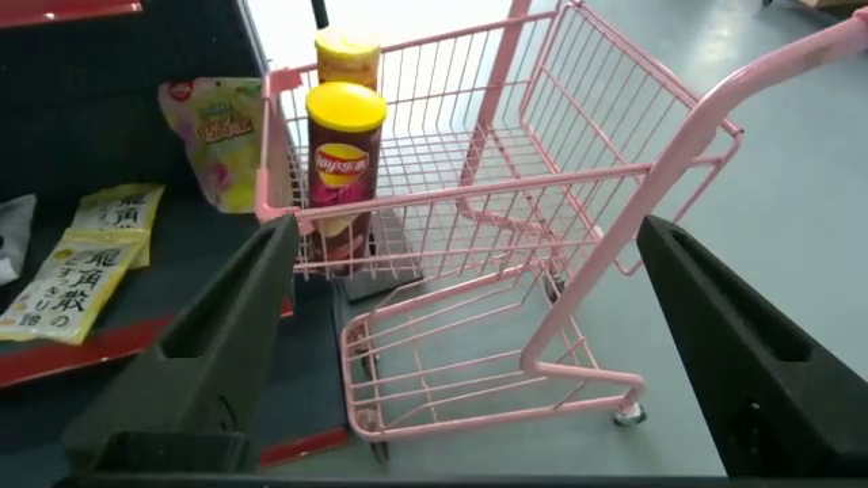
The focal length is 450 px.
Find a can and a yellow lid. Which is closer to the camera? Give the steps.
Can: at (347, 53), depth ≈ 44.7 cm
Yellow lid: at (345, 106), depth ≈ 36.8 cm
Compare the depths: 36.8 < 44.7
Closer: yellow lid
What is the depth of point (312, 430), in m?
0.877
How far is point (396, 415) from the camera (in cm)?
102.8
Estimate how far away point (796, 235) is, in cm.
144.1
